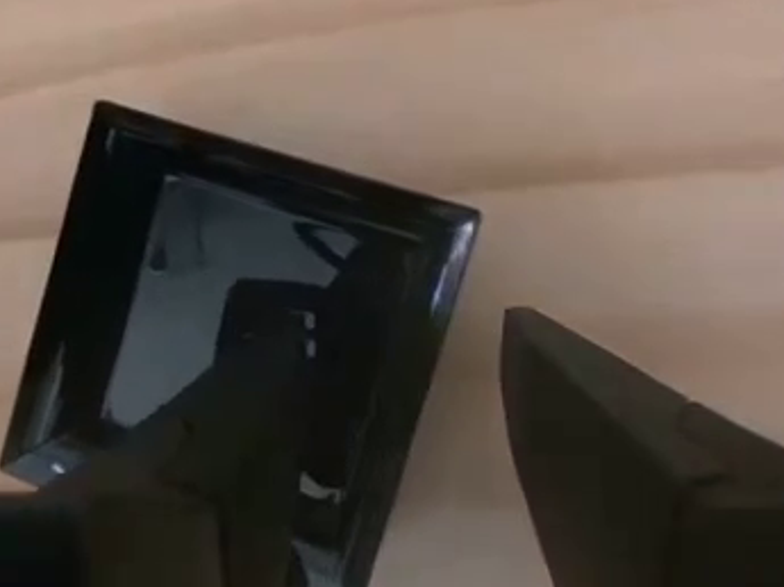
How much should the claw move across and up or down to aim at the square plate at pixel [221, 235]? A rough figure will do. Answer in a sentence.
Move 0.03 m to the left and 0.01 m up to align with the square plate at pixel [221, 235].
